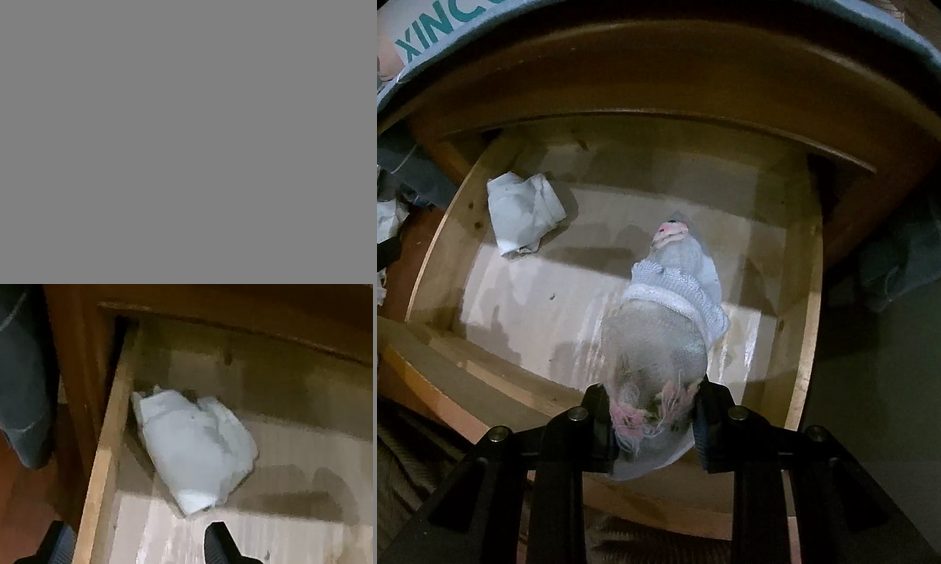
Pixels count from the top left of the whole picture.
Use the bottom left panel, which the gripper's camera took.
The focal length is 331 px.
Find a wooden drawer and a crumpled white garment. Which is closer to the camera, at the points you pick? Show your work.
Wooden drawer: at (98, 467), depth ~ 20.3 cm
Crumpled white garment: at (197, 445), depth ~ 24.6 cm
Comparison: 20.3 < 24.6
Closer to the camera: wooden drawer
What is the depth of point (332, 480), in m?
0.276
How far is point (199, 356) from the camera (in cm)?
33.2
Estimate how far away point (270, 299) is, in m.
0.149
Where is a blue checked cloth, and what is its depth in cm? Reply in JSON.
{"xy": [14, 370], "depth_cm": 20.7}
